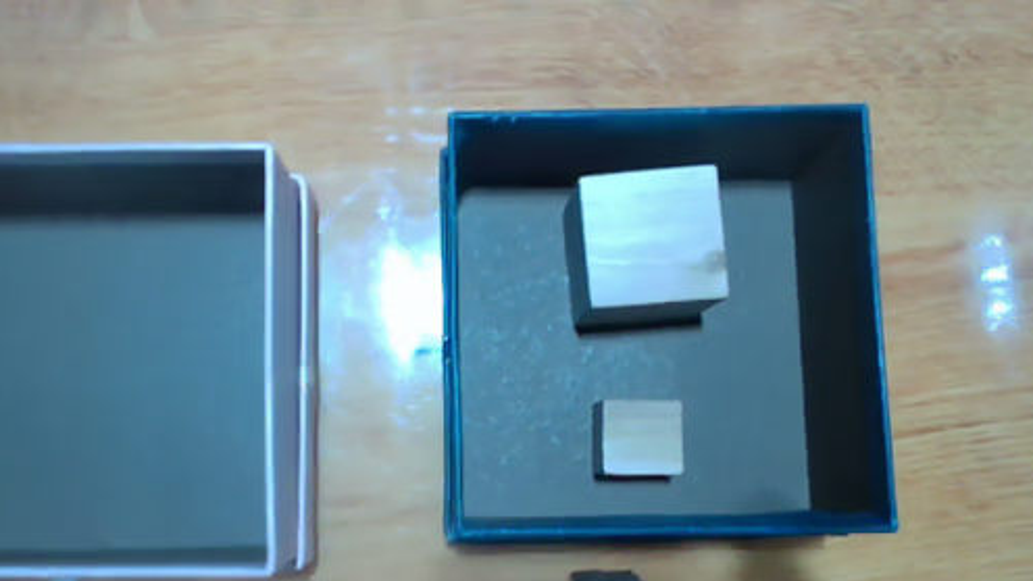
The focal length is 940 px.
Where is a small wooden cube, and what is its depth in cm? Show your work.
Location: (636, 425)
Edges: (594, 439), (682, 439)
Size in pixels = 682 − 594 = 88 px
Physical size ≈ 3.3 cm
Distance = focal length × physical size / size in pixels = 940 × 3.3 / 88 = 35.2 cm
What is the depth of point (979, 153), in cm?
40.4
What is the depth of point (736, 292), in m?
0.391
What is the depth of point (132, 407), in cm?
38.8
